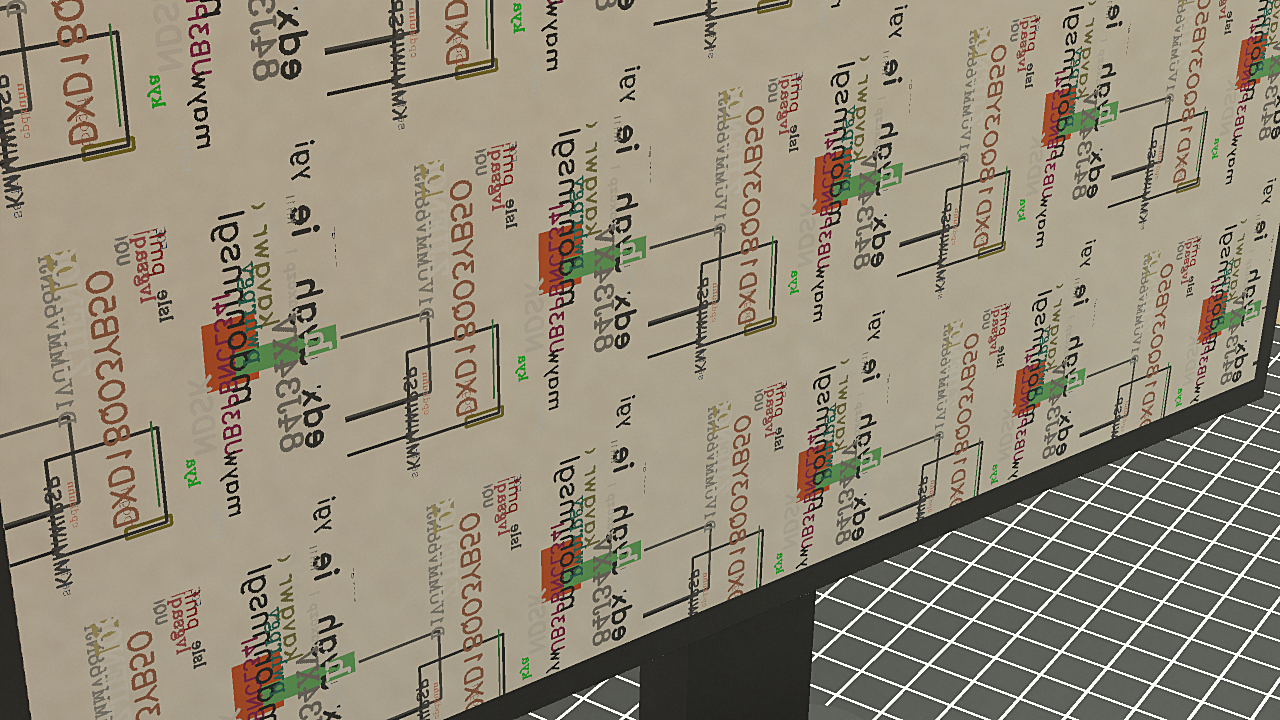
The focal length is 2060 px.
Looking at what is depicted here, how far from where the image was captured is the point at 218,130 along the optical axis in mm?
476

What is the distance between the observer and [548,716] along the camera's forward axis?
0.84m

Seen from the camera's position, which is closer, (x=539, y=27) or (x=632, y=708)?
(x=539, y=27)

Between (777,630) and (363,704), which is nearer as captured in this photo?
(363,704)

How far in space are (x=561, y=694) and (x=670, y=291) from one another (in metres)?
0.13

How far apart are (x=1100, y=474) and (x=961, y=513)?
340 millimetres

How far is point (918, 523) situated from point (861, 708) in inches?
6.93

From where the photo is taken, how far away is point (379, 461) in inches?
21.30

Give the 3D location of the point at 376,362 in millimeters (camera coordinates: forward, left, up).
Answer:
(529, 68, -1)

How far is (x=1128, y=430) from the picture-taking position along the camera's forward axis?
75.3 centimetres

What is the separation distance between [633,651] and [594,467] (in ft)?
0.23

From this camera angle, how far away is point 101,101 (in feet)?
1.49

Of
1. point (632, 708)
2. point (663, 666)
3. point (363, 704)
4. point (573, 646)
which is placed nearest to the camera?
point (363, 704)

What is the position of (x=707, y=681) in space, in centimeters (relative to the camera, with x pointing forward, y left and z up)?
(67.3, -2.2, -10.5)

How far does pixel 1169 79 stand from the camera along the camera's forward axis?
2.268ft

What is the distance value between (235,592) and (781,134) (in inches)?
7.86

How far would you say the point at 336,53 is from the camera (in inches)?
19.20

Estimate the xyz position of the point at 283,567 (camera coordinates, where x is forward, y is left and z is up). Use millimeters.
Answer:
(534, 93, -54)

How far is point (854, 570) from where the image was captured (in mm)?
684

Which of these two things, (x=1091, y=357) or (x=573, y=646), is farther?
(x=1091, y=357)

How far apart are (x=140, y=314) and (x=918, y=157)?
25.5cm

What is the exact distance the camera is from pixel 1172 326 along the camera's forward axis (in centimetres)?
74.6

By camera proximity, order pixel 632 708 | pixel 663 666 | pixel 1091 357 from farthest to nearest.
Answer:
pixel 632 708 → pixel 1091 357 → pixel 663 666
